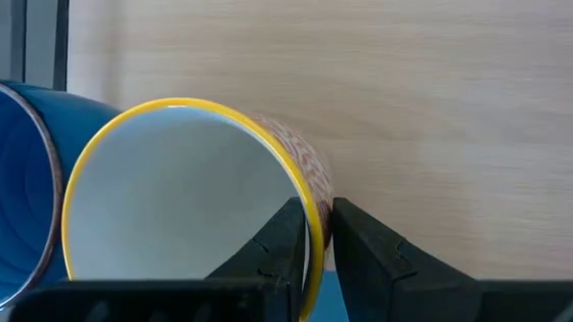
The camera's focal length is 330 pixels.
If a vertical line is drawn on the image halfway between the blue mug near (0, 201) and the patterned mug near (184, 201), is the patterned mug near (184, 201) to its right or left?
a. right b. left
a
Which side of the blue mug near (0, 201), right or left from the camera's view, can a gripper come in from sideways with no risk of bumping the patterned mug near (184, 201)?
a. right b. left
b
